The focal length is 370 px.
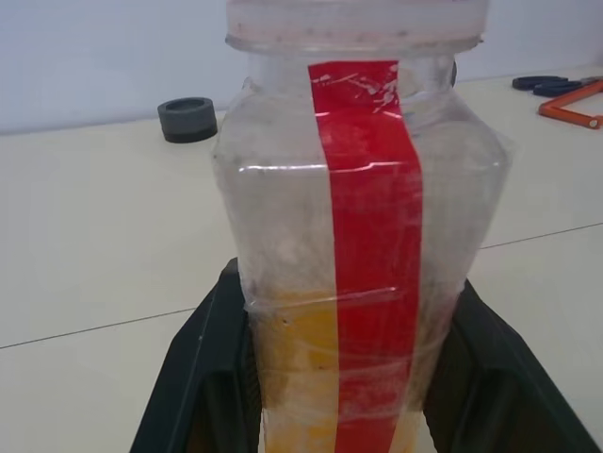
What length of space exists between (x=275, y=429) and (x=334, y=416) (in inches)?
0.55

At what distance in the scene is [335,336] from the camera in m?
0.061

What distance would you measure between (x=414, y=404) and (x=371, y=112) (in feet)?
0.177

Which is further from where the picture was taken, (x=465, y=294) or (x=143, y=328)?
(x=143, y=328)

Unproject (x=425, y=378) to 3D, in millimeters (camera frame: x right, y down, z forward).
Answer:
(22, 28, 68)

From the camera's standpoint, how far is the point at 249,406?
0.209ft

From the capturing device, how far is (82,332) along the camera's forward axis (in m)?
0.193

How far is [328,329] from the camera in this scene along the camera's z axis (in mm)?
60

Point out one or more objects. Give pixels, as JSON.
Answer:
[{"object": "bottle", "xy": [362, 208]}]

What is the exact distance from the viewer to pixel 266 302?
6.3 centimetres

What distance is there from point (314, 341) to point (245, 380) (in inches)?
0.51

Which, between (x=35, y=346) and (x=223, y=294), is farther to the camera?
(x=35, y=346)

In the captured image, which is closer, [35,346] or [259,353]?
[259,353]

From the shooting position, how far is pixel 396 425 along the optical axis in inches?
2.73

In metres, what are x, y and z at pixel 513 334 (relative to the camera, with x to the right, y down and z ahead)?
(0.036, 0.019, 0.065)

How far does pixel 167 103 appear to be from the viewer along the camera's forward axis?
17.32 inches

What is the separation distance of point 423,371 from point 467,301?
0.60 inches

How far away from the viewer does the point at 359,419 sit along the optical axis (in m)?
0.067
